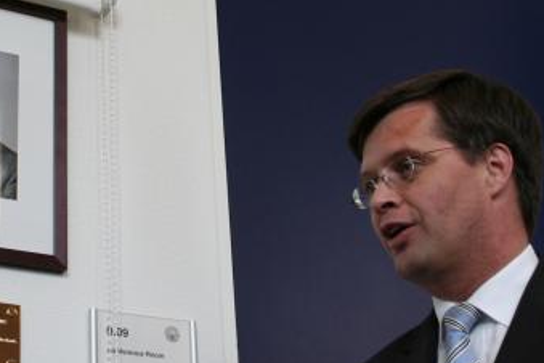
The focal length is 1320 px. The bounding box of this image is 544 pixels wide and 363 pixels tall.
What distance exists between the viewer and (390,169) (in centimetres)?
199

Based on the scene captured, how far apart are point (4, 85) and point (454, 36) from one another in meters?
1.06

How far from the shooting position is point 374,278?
242 cm

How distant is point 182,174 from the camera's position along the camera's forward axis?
7.42 ft

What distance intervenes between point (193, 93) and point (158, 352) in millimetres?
500

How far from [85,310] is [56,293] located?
5 cm

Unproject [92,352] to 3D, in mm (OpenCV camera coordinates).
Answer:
(-273, 260, 2012)

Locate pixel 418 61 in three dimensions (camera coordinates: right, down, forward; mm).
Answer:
(297, -244, 2700)

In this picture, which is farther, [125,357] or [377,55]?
[377,55]

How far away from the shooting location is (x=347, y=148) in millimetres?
2513

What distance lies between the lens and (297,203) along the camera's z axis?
240cm

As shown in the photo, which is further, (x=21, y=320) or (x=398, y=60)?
(x=398, y=60)

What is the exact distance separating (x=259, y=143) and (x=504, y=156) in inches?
21.4

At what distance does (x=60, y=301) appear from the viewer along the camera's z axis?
2031mm

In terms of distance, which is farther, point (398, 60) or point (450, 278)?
point (398, 60)

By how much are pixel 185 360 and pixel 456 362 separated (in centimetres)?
48

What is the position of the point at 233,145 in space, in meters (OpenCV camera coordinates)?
(-0.07, -0.06, 2.38)

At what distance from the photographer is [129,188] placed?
2191mm

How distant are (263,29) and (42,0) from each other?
49cm

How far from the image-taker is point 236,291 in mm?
2242

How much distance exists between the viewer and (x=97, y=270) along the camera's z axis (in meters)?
2.09
